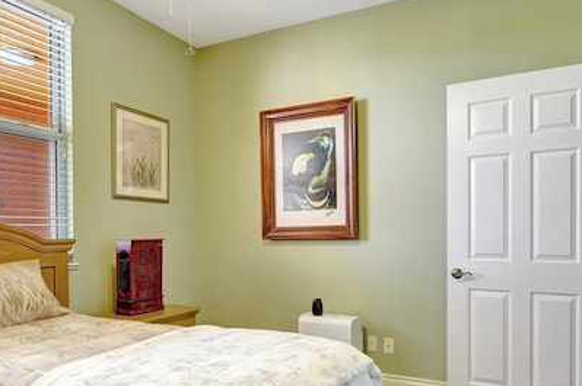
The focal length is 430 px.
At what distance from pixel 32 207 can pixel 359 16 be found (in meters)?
2.63

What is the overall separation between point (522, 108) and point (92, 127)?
277 centimetres

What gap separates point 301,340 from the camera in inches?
67.8

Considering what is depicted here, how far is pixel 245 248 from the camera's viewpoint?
12.1ft

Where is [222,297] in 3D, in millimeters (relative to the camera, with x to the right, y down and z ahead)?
(-611, 943, 3744)

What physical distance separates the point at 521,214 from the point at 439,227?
0.52m

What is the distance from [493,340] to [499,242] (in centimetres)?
62

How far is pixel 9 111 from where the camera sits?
2.55 m

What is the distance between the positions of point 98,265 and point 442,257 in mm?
2371

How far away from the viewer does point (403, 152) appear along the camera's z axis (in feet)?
10.3

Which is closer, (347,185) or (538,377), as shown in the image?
(538,377)

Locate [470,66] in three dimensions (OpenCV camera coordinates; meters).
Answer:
(1.21, -0.84, 3.00)

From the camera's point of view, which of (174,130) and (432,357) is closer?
(432,357)

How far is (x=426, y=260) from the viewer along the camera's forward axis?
9.81 feet

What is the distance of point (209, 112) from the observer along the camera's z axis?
3.94 metres

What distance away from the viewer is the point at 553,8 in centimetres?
280

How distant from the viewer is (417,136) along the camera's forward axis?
3105 millimetres

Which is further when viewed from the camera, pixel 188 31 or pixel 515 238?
pixel 188 31

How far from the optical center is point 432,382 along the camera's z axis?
288 centimetres

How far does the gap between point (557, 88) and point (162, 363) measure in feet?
8.60

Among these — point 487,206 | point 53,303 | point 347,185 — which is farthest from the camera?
point 347,185

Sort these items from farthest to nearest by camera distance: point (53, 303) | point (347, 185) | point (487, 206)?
point (347, 185) → point (487, 206) → point (53, 303)

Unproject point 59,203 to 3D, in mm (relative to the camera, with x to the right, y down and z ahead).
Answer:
(-1493, 74, 2763)
